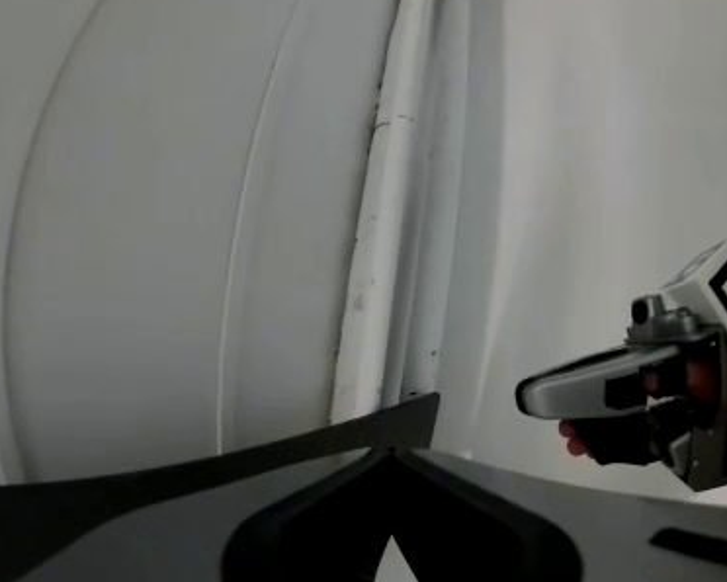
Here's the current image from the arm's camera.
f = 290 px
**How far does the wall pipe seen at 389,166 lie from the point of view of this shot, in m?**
I'd say 0.518 metres.

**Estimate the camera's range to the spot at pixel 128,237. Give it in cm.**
Maybe 30.1 centimetres.

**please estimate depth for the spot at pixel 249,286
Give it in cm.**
Its depth is about 43.0 centimetres.

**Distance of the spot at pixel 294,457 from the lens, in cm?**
I'd say 34.5 centimetres.

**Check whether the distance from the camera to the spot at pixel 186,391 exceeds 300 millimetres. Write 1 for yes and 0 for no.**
1

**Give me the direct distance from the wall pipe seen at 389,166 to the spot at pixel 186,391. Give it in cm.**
That's roughly 48.9 centimetres.

